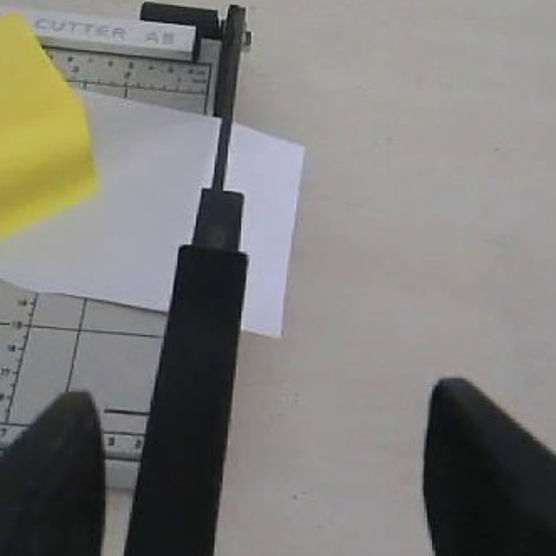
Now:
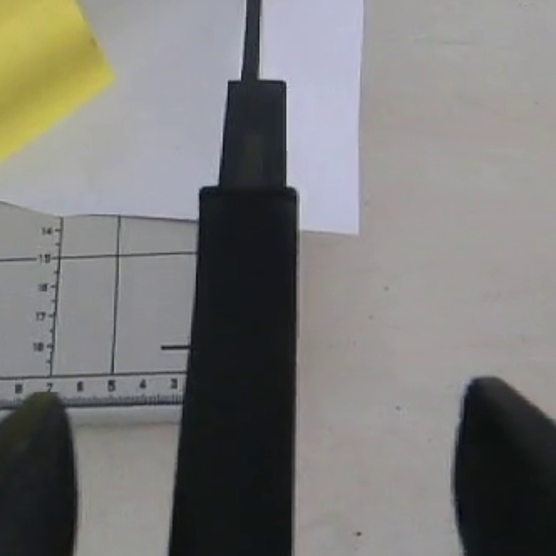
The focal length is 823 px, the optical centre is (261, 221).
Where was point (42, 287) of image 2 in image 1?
[11, 348]
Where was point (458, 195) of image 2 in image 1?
[363, 325]
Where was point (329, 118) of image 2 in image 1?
[266, 250]
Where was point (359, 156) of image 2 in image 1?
[287, 284]
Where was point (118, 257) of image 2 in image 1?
[79, 331]
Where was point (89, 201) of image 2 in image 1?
[62, 283]
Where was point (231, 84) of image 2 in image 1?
[205, 190]
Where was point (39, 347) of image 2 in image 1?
[0, 397]
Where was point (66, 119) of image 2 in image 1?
[53, 216]
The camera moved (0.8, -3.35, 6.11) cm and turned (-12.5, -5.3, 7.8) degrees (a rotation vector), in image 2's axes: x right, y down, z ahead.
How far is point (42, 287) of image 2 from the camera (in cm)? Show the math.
Match in image 1: (11, 348)
Lens distortion: small
Corrected for the turn = (11, 348) rotated by (12.5, 5.3, -7.8) degrees = (102, 193)
Disparity in y = 193 - 287 = -94 px
Pixels from centre = 193 - 221 = -28 px
Depth = (focal length · move down - pixels from centre · move ahead) / disparity = (823 · (-3.35) - (-28) · 6.11) / (-94) = (-2757.05 - (-171.08)) / (-94) = -2585.97 / (-94) = 27.5 cm
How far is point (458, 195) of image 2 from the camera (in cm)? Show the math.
Match in image 1: (363, 325)
Lens distortion: small
Corrected for the turn = (363, 325) rotated by (12.5, 5.3, -7.8) degrees = (442, 125)
Disparity in y = 125 - 195 = -70 px
Pixels from centre = 125 - 221 = -96 px
Depth = (focal length · move down - pixels from centre · move ahead) / disparity = (823 · (-3.35) - (-96) · 6.11) / (-70) = (-2757.05 - (-586.56)) / (-70) = -2170.49 / (-70) = 31.0 cm
